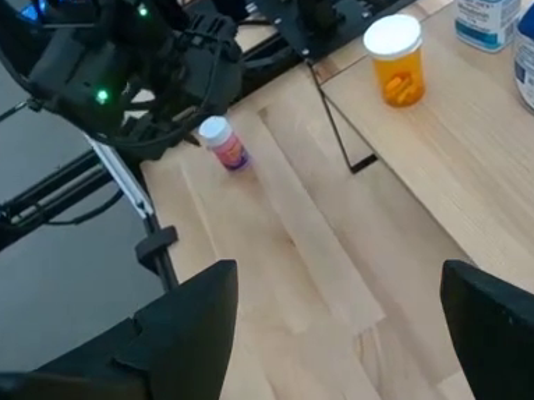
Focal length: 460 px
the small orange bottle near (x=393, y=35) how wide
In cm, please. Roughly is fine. ~4 centimeters
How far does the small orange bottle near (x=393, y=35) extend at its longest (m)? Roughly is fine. ~0.07 meters
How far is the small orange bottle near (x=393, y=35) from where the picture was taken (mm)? ~354 millimeters
